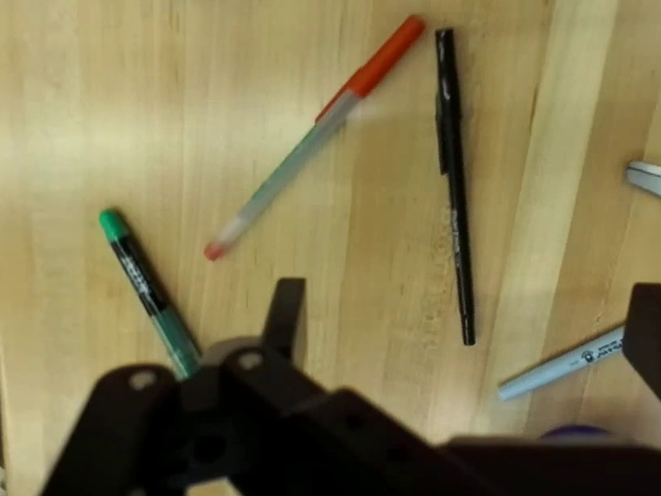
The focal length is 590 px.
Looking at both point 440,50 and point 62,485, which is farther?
point 440,50

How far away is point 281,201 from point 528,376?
0.504 feet

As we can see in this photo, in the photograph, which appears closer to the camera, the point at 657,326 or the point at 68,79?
the point at 657,326

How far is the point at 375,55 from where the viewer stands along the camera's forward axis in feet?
0.847

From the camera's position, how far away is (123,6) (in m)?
0.270

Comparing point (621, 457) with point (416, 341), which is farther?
point (416, 341)

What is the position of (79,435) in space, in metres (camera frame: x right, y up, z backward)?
(-0.039, -0.029, -0.094)

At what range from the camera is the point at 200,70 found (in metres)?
0.274

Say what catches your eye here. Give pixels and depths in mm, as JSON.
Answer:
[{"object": "red pen", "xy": [314, 141], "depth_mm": 275}, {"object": "black pen", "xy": [455, 181], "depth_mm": 269}]

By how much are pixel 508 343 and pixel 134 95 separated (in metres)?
0.220

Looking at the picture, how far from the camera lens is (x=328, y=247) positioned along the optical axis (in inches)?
11.51

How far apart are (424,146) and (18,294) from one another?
22.5cm

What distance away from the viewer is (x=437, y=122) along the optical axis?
26.5cm

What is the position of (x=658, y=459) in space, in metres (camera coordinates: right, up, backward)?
(0.052, -0.033, -0.090)

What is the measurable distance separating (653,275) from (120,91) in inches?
10.66

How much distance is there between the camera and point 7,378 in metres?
0.335

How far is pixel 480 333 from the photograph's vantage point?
0.299 meters

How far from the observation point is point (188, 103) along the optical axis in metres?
0.280
